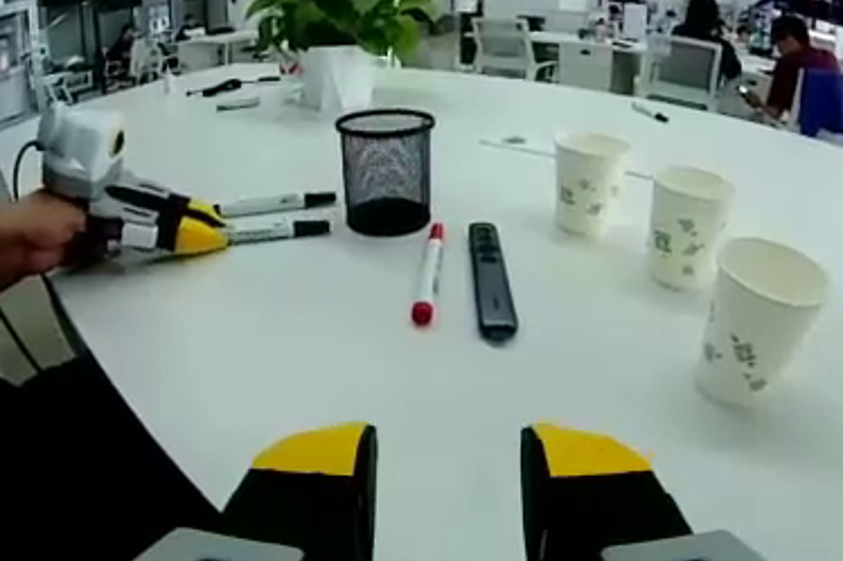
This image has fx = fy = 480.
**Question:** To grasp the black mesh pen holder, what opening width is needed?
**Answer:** 2.9 inches.

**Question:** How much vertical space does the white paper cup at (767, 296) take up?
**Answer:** 3.3 inches.

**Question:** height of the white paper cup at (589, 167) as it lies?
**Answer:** 3.2 inches.

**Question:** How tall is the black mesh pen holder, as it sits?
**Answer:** 3.8 inches.

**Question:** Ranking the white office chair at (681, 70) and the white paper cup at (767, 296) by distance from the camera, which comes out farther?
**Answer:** The white office chair.

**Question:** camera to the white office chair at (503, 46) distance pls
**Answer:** 131.9 inches.

